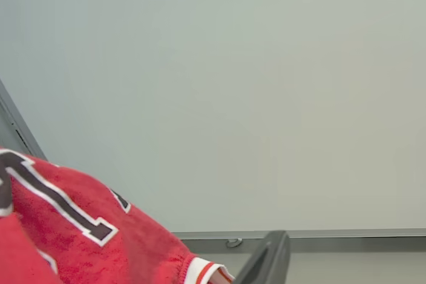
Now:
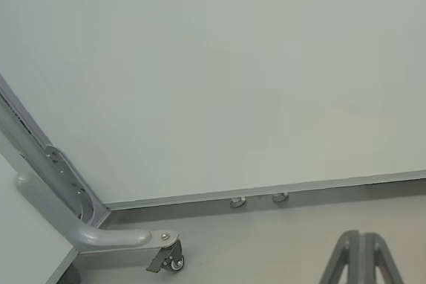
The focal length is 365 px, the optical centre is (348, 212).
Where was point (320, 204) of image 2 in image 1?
[317, 253]
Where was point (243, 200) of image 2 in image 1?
[240, 241]
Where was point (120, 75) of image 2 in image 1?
[130, 112]
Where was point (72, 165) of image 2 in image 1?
hidden
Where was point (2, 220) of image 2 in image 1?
out of view
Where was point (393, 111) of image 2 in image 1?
[398, 170]
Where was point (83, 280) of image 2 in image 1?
out of view
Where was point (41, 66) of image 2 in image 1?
[53, 96]
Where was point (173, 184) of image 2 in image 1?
[170, 220]
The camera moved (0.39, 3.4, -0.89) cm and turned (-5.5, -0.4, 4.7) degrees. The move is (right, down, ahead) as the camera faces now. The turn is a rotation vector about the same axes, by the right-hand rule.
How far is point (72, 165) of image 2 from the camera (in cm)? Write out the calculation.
In image 1: hidden, so can't triangulate
Depth ≈ 73.3 cm
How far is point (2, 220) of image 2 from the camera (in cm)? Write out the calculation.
In image 1: out of view, so can't triangulate
Depth ≈ 56.7 cm
